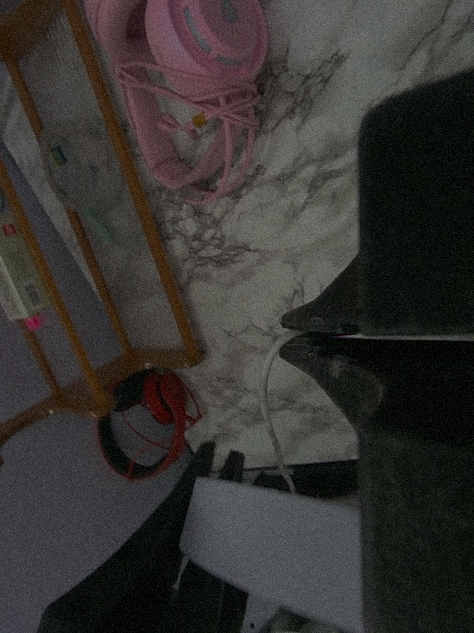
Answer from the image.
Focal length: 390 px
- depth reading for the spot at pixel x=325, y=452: 512 millimetres.
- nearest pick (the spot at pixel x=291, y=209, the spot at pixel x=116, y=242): The spot at pixel x=291, y=209.
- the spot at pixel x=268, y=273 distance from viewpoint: 450 millimetres.
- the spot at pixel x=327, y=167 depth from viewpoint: 360 millimetres.
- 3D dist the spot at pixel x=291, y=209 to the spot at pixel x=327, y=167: 56 millimetres.
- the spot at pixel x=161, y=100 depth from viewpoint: 442 millimetres.
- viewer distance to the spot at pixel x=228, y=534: 146 millimetres.
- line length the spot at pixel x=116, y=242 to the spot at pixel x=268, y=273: 262 millimetres.
